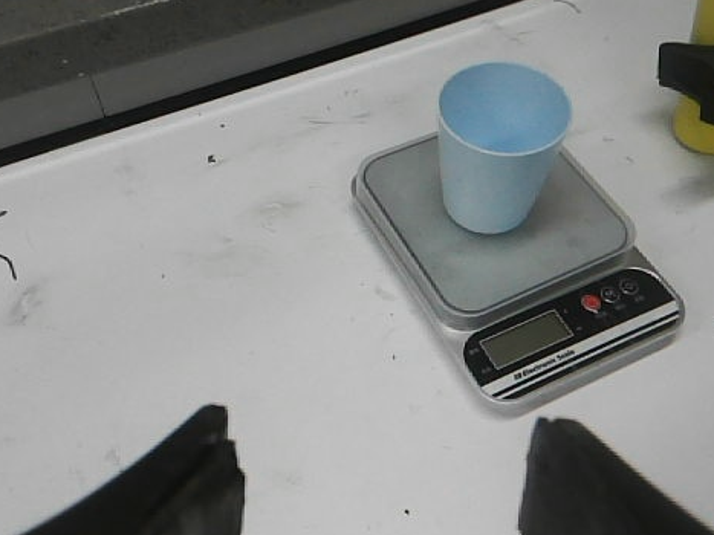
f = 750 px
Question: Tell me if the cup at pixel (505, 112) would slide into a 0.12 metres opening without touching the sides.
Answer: yes

